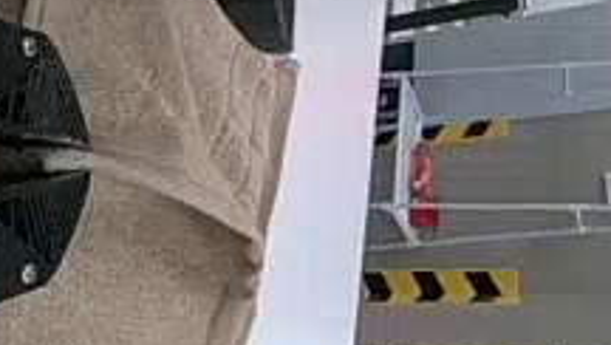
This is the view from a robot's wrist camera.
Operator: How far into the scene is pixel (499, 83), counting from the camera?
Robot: 2326 millimetres
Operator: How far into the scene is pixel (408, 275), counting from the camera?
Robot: 2220 millimetres
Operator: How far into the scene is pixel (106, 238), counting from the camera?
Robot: 249 millimetres
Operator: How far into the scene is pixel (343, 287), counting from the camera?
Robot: 521 millimetres
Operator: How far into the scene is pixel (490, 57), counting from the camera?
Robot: 2546 millimetres
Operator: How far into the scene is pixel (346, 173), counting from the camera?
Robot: 552 millimetres
